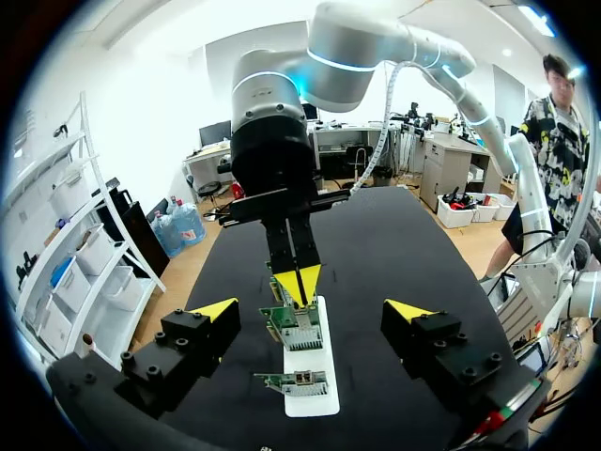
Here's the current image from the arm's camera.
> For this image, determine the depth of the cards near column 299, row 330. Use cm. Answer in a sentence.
Seen from the camera, the cards near column 299, row 330 lies at a depth of 22.2 centimetres.
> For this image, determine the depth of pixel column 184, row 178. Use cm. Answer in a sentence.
Seen from the camera, pixel column 184, row 178 lies at a depth of 235.1 centimetres.
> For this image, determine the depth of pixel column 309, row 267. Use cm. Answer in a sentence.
Seen from the camera, pixel column 309, row 267 lies at a depth of 18.3 centimetres.
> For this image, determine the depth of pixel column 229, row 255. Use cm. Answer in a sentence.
Seen from the camera, pixel column 229, row 255 lies at a depth of 50.8 centimetres.
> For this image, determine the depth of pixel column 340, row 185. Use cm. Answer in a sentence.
Seen from the camera, pixel column 340, row 185 lies at a depth of 258.4 centimetres.
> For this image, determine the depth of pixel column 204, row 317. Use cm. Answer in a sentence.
Seen from the camera, pixel column 204, row 317 lies at a depth of 7.2 centimetres.
